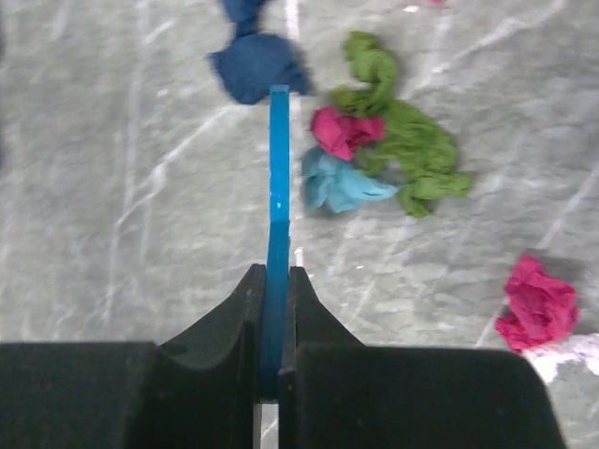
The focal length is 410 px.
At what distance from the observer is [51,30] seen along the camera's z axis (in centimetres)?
30.2

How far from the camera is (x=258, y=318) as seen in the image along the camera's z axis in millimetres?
110

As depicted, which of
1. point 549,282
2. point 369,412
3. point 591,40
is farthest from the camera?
point 549,282

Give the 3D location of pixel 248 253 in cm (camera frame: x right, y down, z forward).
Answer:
(-3.8, 2.1, 30.2)

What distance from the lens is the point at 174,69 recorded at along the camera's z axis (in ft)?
0.911

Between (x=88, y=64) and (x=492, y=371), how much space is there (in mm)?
345

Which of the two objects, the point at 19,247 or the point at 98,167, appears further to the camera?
the point at 19,247

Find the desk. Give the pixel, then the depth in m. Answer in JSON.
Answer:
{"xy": [124, 234], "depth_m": 0.338}

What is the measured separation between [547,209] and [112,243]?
323 mm

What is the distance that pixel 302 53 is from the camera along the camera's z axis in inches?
9.69

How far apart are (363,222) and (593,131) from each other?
0.132m

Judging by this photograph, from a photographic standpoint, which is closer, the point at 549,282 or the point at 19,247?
the point at 549,282

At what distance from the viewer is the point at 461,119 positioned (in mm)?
228

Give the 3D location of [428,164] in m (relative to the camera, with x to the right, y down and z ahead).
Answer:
(0.072, -0.034, 0.228)

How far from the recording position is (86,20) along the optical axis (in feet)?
0.949

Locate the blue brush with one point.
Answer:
(278,168)

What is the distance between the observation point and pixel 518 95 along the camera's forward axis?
21.6 cm

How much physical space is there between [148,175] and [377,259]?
184 mm

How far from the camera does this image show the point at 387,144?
0.232 m
